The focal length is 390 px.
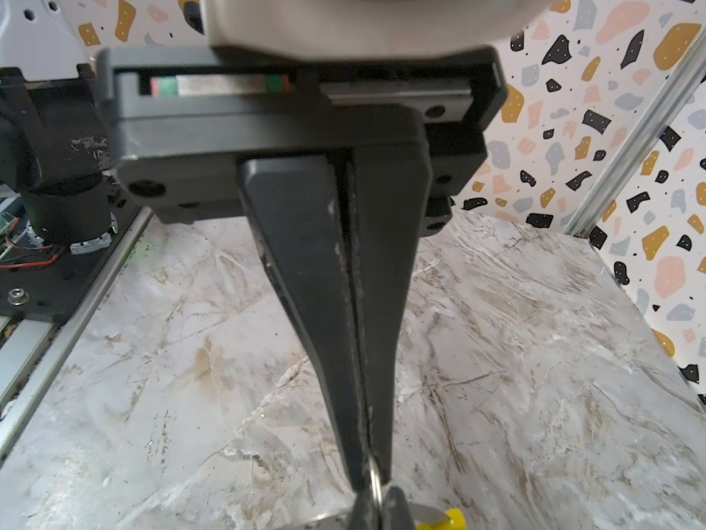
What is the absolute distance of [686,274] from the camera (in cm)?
55.6

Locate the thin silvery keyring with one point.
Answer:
(375, 477)

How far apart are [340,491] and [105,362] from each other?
0.21m

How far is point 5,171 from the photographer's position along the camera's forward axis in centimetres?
32.0

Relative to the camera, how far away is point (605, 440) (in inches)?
15.24

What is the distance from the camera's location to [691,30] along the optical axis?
1.899 feet

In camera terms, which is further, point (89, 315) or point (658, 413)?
point (658, 413)

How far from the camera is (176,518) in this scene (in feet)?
0.84

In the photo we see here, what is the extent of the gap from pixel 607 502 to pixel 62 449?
45.1 cm

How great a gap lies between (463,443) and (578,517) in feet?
0.37

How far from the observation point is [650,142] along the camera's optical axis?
0.66 metres

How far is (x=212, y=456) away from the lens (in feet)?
0.95

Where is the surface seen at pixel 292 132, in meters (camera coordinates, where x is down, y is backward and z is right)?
(-0.028, -0.091, -0.014)

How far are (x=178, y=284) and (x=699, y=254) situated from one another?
70.7 centimetres

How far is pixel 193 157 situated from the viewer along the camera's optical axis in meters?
0.09

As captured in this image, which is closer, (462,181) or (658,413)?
(462,181)

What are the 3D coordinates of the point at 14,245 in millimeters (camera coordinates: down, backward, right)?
(-15, -376, -306)

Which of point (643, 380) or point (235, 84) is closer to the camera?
point (235, 84)
